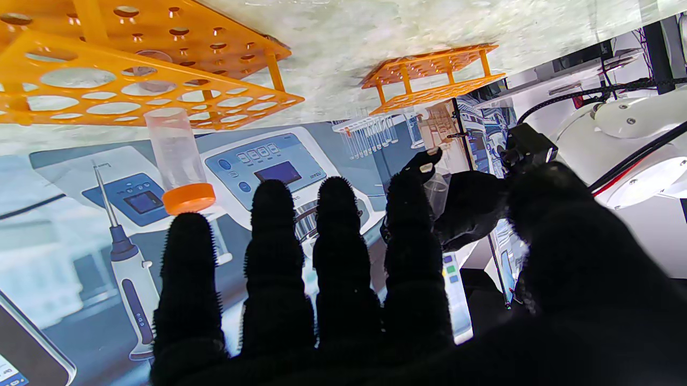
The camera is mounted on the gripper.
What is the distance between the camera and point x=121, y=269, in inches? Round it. 20 in
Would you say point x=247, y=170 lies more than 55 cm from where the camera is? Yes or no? Yes
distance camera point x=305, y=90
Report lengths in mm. 450 mm
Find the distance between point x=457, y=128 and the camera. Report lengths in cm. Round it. 164 cm
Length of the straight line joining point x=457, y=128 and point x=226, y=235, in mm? 1410 mm
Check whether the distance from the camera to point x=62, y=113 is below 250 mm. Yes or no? Yes
